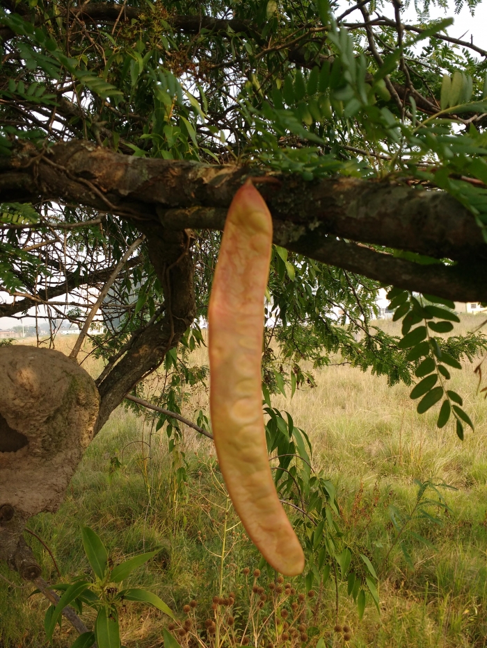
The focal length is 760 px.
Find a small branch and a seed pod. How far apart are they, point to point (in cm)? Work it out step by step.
Small branch: at (103, 296), depth ≈ 95.9 cm
Seed pod: at (244, 379), depth ≈ 56.9 cm
Offset across the image ≈ 19.3 cm
Depth offset = 95.9 - 56.9 = 39.0 cm
Total distance = √(offset across the image² + depth offset²) = √(19.3² + 39.0²) = 43.5 cm
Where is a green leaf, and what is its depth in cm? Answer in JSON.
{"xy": [145, 599], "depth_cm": 83.8}
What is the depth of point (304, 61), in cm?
117.1
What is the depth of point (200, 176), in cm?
65.3
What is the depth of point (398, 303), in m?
0.707
